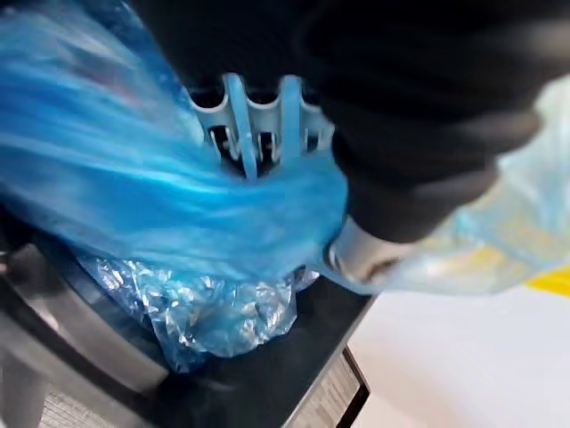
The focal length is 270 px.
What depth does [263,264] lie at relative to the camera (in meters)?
0.142

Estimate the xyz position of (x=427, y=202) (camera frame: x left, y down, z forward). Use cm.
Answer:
(-3.3, -0.5, 6.5)

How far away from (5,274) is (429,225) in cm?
18.0

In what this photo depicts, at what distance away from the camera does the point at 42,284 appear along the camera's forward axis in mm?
130

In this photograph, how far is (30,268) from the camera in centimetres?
12.6

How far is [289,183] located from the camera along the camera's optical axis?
0.386 ft

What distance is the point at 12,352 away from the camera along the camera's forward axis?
0.411 feet

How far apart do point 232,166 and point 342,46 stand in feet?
0.248

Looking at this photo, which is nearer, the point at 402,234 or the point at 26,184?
the point at 402,234

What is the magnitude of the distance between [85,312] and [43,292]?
2.1 centimetres

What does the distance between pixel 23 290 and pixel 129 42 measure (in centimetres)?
12.9

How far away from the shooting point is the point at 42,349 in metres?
0.133

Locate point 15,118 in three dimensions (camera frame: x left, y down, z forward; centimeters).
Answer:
(11.8, -4.4, 11.2)

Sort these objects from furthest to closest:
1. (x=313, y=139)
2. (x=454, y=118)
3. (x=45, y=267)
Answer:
(x=45, y=267), (x=313, y=139), (x=454, y=118)

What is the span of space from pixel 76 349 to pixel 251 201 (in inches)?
4.99

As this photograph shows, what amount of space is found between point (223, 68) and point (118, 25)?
0.100 meters

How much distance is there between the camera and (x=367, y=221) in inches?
3.14

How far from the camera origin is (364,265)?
0.100m

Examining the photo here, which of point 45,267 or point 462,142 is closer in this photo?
point 462,142

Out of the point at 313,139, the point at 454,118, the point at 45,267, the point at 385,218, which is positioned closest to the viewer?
the point at 454,118

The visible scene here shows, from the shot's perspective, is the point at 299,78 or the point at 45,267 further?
the point at 45,267

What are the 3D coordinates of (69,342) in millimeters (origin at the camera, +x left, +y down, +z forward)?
(118, 64, 141)

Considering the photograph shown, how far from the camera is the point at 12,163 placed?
0.381ft
